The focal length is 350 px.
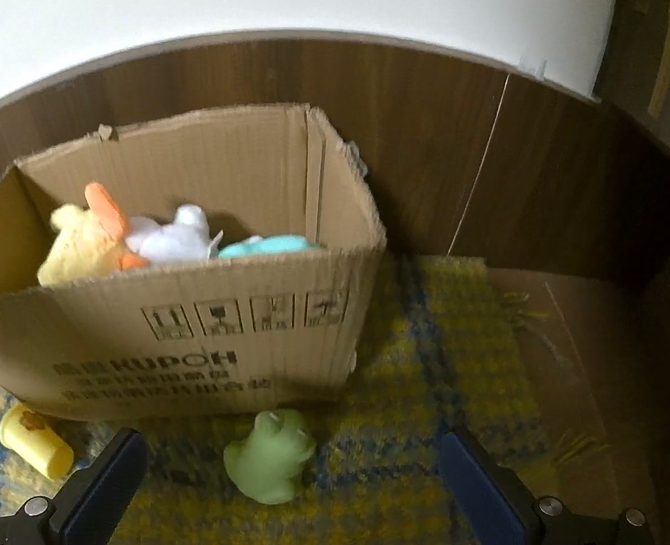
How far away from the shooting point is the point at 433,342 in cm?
26.2

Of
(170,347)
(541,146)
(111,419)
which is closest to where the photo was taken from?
(170,347)

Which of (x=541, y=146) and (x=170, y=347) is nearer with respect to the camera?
(x=170, y=347)

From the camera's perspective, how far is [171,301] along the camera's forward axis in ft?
0.367

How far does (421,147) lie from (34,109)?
290 mm

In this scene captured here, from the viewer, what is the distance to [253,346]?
142mm

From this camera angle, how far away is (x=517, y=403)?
23.6 centimetres

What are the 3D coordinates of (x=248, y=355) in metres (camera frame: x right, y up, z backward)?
(-0.037, -0.036, -0.146)

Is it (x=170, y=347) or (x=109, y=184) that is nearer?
(x=170, y=347)

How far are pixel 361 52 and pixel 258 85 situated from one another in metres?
0.069

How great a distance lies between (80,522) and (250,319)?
0.301 feet

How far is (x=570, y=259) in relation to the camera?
1.131ft

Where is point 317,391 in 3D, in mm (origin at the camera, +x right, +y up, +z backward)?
(-9, -69, -197)

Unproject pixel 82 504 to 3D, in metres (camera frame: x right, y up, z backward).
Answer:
(-0.057, -0.051, -0.051)

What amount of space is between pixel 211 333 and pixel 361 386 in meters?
0.132

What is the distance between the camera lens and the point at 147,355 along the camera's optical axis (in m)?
0.132

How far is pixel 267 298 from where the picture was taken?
0.399ft

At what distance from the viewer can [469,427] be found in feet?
0.713

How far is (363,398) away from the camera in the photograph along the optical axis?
0.224 metres

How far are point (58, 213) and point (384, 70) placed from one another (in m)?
0.244

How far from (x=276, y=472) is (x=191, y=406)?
0.063 metres

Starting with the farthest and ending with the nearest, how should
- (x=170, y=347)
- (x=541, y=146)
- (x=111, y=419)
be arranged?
(x=541, y=146), (x=111, y=419), (x=170, y=347)

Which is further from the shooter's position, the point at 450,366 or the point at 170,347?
the point at 450,366
